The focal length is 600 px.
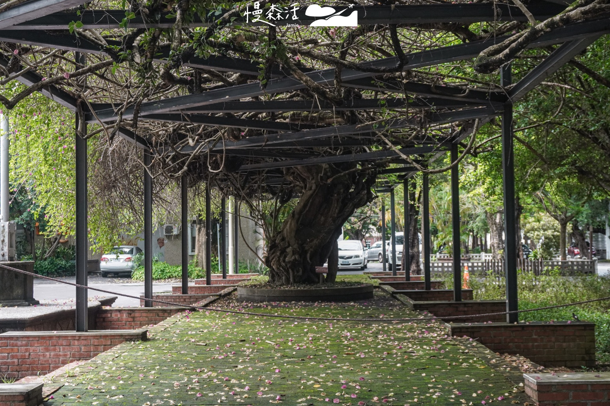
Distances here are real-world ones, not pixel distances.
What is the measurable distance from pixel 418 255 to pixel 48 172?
45.6 feet

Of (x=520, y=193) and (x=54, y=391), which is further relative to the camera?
(x=520, y=193)

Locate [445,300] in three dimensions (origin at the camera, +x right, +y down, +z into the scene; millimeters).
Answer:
(3311, 2285, 14217)

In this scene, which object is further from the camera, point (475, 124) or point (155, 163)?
point (155, 163)

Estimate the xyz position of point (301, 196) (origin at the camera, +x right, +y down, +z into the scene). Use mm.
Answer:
(-80, -159, 15125)

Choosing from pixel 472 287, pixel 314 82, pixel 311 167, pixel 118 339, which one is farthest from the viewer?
pixel 472 287

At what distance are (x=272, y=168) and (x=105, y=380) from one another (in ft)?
27.3

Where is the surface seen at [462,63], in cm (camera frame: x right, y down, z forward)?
(245, -218, 942)

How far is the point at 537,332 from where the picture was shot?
8381 mm

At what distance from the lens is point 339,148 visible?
13.7m

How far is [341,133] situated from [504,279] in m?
13.8

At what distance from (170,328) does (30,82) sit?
4479mm

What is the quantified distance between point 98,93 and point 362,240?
44027 millimetres

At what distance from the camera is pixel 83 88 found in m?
8.50

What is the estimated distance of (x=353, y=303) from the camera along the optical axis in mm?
13287

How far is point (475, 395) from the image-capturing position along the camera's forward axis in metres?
5.61

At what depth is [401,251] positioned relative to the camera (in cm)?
3785

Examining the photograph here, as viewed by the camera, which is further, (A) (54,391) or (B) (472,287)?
(B) (472,287)

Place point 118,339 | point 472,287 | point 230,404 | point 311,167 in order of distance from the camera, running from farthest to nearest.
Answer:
point 472,287 > point 311,167 > point 118,339 > point 230,404

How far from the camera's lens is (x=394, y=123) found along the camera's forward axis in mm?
10230

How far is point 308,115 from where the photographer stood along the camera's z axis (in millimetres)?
11556

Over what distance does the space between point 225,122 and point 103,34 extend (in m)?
2.88

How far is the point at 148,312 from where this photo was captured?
1165 centimetres
